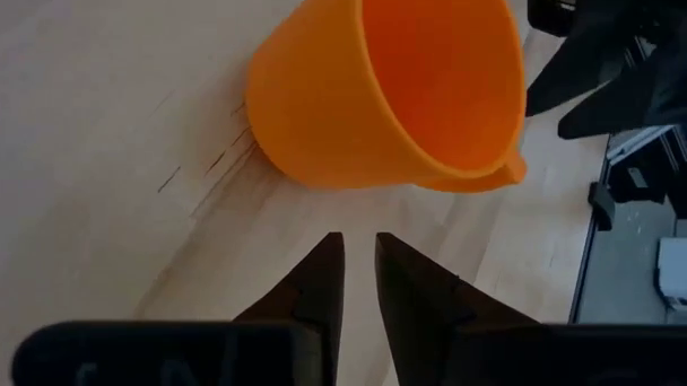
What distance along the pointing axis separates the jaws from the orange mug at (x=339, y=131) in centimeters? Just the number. 2.9
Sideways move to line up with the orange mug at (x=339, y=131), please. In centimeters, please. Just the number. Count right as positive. -0.6
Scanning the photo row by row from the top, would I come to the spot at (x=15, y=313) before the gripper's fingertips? no
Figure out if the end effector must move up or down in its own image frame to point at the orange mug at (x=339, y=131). up
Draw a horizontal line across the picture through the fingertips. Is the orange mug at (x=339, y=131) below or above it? above
